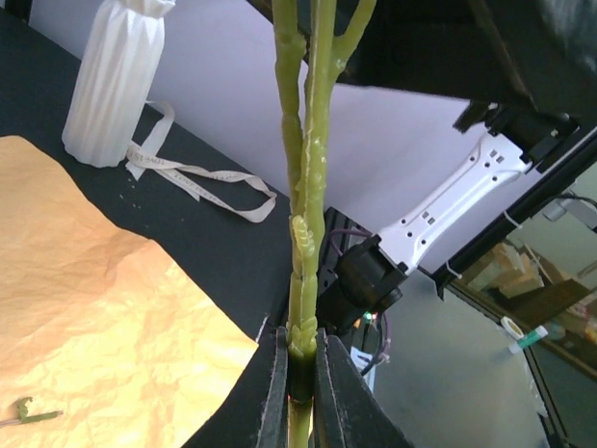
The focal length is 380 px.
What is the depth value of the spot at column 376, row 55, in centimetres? Roughly 11.7 cm from the viewpoint.
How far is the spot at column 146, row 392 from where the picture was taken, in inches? Somewhere near 13.7 in.
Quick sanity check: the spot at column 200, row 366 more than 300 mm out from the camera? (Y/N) Y.
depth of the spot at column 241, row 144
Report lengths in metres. That's 0.783 m.
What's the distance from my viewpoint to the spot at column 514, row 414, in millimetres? Maybe 651 mm.
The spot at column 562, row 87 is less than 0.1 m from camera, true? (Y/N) Y.
